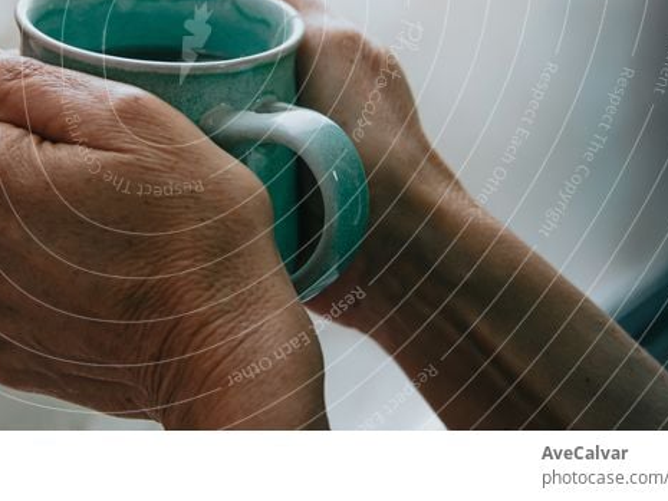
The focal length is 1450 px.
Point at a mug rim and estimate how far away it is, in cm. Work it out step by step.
Location: (158, 65)
Edges: (15, 16), (302, 33)
Apparent span = sqrt((302 - 15)**2 + (33 - 16)**2) = 288 px
True span ~ 8.3 cm
Distance from the camera = focal length * true span / apparent span = 1450 * 8.3 / 288 = 41.8 cm
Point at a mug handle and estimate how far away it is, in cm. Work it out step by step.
Location: (325, 171)
Edges: (265, 104), (352, 257)
Apparent span = sqrt((352 - 265)**2 + (257 - 104)**2) = 176 px
True span ~ 5.0 cm
Distance from the camera = focal length * true span / apparent span = 1450 * 5.0 / 176 = 41.2 cm
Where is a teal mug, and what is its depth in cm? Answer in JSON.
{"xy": [214, 89], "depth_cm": 40.9}
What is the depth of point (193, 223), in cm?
44.4
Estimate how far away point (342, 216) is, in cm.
41.2
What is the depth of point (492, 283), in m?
0.51
